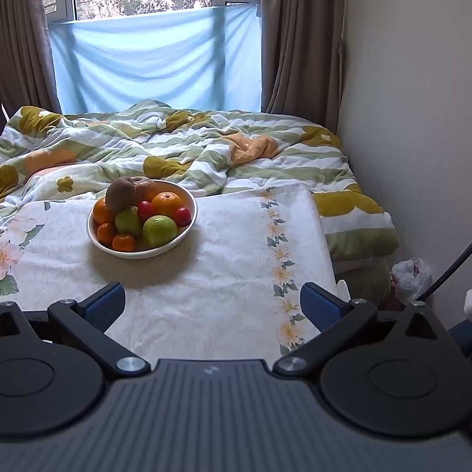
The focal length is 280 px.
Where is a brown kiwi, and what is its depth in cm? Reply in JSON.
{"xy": [119, 196], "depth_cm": 42.1}
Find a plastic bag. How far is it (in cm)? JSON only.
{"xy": [412, 276], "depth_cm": 65.6}
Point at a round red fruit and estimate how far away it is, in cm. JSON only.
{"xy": [183, 216], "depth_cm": 43.9}
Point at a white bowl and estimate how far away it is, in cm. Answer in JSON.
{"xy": [137, 254], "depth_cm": 39.0}
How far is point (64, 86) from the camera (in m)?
1.439
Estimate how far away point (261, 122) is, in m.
1.253
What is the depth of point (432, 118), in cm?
58.1
